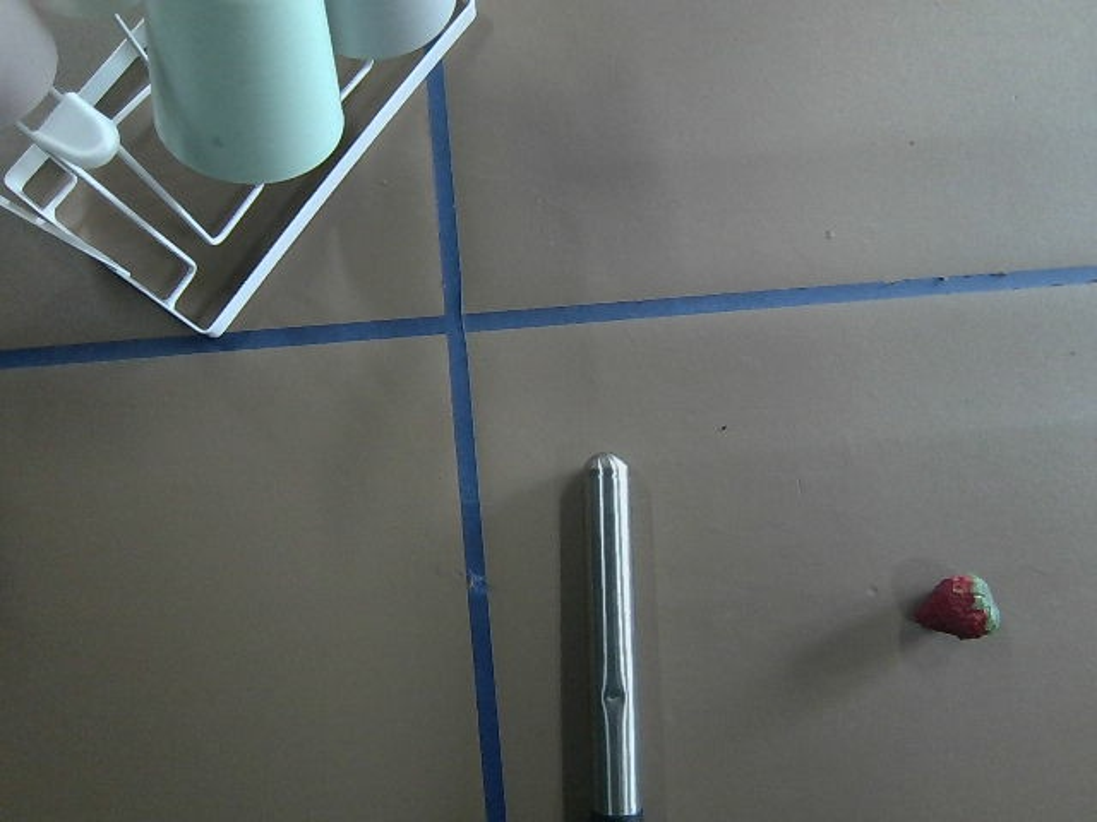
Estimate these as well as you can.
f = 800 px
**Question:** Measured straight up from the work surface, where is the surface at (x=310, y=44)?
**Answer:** ~12.5 centimeters

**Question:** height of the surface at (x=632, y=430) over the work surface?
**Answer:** ~0.0 centimeters

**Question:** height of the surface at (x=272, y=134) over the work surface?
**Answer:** ~10.9 centimeters

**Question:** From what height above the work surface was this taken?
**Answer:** ~40.9 centimeters

